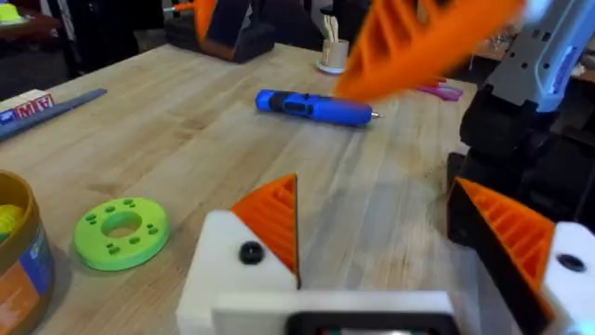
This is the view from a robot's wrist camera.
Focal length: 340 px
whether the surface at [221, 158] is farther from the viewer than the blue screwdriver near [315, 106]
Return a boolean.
false
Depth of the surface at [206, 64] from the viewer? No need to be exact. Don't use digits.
seventy-eight centimetres
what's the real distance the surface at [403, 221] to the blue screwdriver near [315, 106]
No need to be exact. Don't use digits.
twenty-six centimetres
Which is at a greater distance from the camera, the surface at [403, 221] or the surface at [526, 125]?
the surface at [403, 221]
